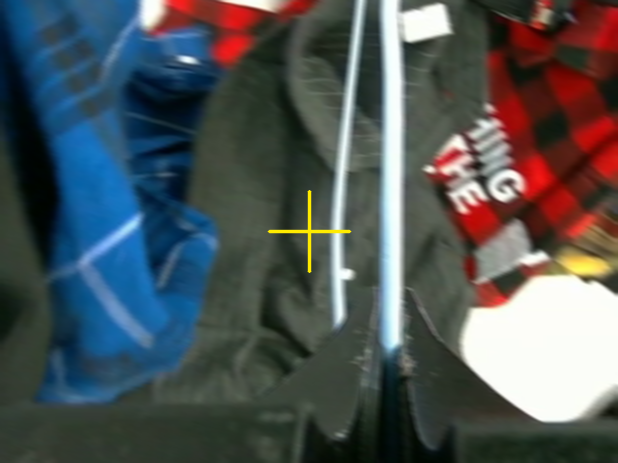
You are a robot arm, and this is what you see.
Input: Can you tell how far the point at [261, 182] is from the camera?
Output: approximately 0.550 metres
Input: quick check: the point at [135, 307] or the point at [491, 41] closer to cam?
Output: the point at [135, 307]
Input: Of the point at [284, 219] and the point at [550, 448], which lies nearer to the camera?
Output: the point at [550, 448]
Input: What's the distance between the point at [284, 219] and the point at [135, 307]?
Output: approximately 0.308 metres
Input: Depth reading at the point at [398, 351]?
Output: approximately 0.102 metres
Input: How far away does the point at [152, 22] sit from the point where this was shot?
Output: approximately 0.730 metres
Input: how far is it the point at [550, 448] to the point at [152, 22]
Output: approximately 0.772 metres
